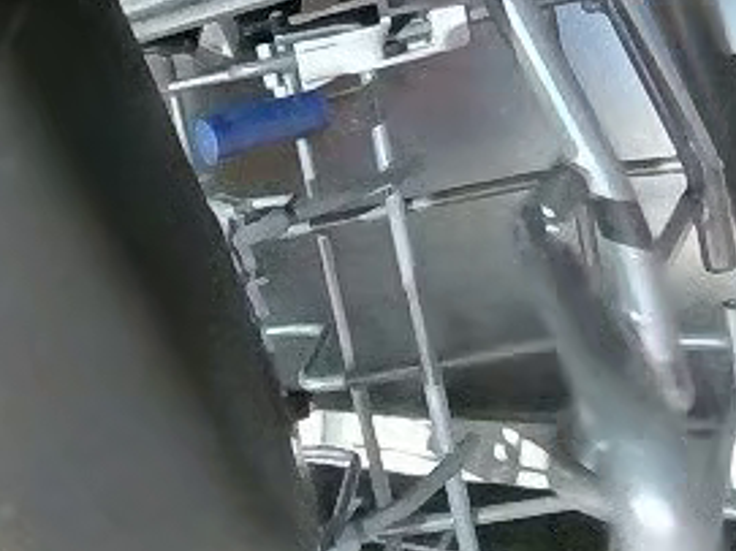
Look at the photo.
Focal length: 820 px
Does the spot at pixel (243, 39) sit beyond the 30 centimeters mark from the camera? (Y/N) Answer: N.
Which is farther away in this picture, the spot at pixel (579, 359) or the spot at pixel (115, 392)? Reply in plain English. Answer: Looks like the spot at pixel (579, 359).
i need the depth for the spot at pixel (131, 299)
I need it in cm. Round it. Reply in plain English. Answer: Depth: 6 centimeters.
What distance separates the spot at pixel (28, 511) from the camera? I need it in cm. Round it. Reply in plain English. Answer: 7 centimeters, roughly.
